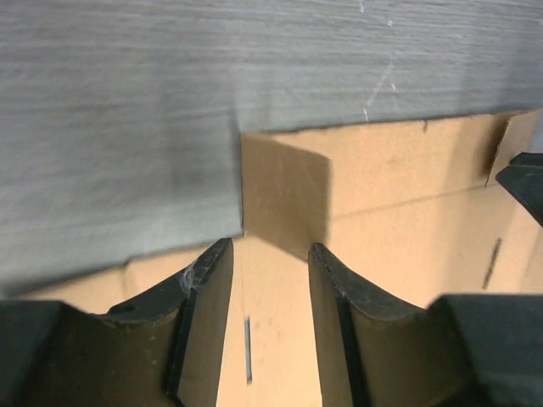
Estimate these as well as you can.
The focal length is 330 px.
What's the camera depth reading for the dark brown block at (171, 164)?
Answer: Not in this picture.
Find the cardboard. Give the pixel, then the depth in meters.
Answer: (399, 195), 0.235 m
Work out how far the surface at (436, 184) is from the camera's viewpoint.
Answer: 0.247 m.
